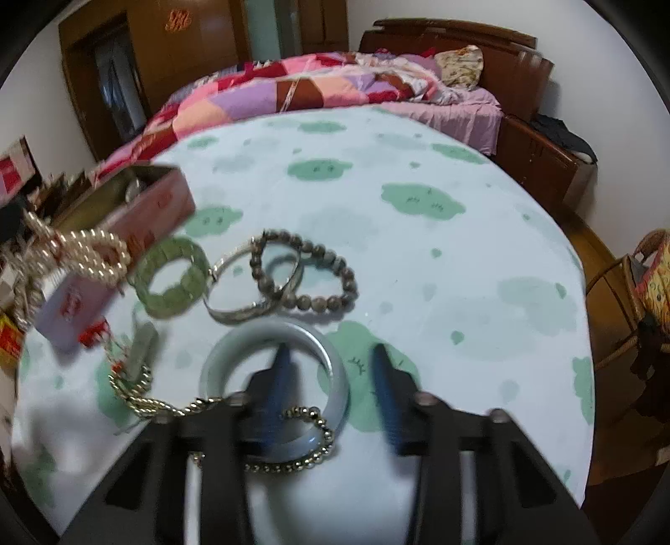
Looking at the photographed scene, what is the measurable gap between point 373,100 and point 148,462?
3.886 ft

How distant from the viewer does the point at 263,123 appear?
1.113 ft

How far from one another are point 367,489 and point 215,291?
0.477 ft

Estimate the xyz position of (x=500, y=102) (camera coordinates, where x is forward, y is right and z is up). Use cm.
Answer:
(95.7, 102.8, 109.2)

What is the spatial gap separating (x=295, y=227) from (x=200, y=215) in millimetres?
101

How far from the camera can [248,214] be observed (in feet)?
0.681

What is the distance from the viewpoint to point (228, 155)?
0.286 meters

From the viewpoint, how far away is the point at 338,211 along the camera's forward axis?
197mm

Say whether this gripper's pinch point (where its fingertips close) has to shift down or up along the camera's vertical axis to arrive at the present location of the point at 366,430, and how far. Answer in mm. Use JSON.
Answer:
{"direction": "down", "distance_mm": 28}

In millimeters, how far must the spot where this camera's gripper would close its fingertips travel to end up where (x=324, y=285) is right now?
45

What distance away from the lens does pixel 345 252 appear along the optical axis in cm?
17.1

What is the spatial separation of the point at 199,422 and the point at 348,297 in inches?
3.94

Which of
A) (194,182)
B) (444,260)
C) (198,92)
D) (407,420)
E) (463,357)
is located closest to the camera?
(407,420)

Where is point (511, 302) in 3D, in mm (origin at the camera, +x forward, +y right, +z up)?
(129, 114, -10)

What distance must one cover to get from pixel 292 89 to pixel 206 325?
3.228ft

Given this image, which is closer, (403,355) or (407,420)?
(407,420)

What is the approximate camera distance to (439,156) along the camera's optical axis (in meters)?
0.239

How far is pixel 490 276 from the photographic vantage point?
143 mm

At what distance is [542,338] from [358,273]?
0.125 metres

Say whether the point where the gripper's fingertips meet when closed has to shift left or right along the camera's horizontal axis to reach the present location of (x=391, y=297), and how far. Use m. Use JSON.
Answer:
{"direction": "right", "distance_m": 0.036}

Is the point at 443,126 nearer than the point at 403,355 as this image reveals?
No

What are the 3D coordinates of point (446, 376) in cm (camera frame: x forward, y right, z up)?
(11.2, 5.9, -4.4)

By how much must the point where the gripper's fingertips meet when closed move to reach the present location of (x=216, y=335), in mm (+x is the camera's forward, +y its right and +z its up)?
(11, -66, 8)

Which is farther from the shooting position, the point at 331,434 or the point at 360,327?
the point at 360,327

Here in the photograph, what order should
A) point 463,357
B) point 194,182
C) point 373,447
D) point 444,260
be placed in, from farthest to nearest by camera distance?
1. point 194,182
2. point 444,260
3. point 463,357
4. point 373,447

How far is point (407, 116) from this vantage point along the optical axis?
871mm

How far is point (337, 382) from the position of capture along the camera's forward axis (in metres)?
0.112
